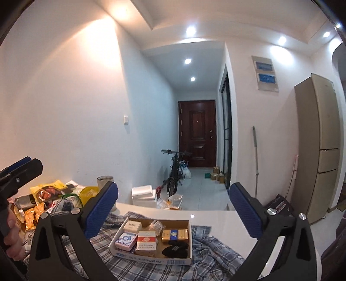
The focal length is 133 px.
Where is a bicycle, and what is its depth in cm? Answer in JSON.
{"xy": [175, 170], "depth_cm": 259.8}
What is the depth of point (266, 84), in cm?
123.9
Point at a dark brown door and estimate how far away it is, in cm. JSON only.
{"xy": [197, 134], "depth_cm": 422.8}
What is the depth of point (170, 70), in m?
2.534
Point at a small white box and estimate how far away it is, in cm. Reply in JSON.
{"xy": [132, 226], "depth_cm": 38.2}
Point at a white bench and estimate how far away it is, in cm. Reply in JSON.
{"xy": [216, 217], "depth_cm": 50.4}
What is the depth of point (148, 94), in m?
2.040
